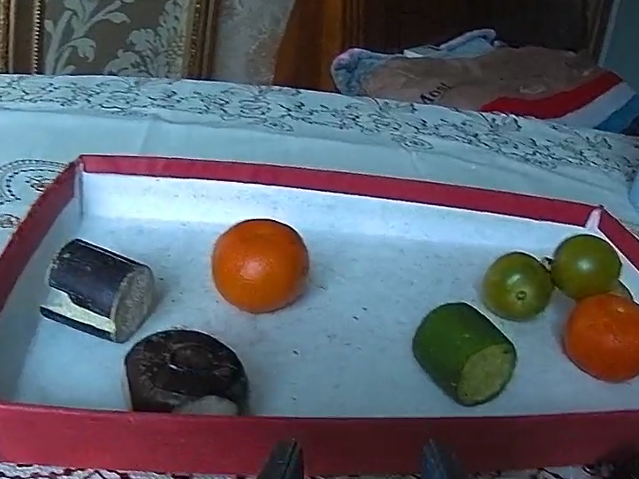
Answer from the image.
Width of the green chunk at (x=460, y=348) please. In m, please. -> 0.042 metres or so.
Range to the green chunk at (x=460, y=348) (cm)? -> 24.5 centimetres, roughly.
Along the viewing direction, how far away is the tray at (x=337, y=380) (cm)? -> That's 26.0 centimetres.
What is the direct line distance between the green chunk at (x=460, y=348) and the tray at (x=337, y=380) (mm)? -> They're about 50 millimetres apart.
